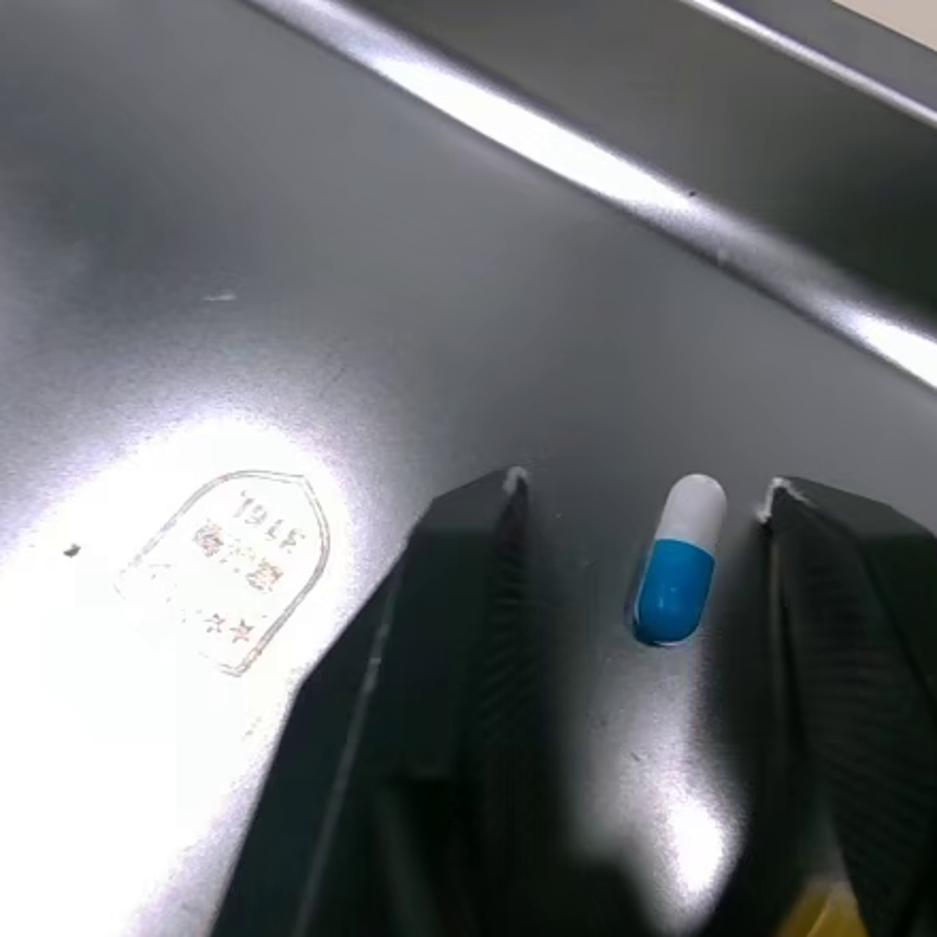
Tell me the distance from the viewpoint to the blue-white pill. Report lengths in inches. Digits only. Answer: 3.9
Let me know the length of the blue-white pill. Report lengths in inches. Digits only. Answer: 0.9
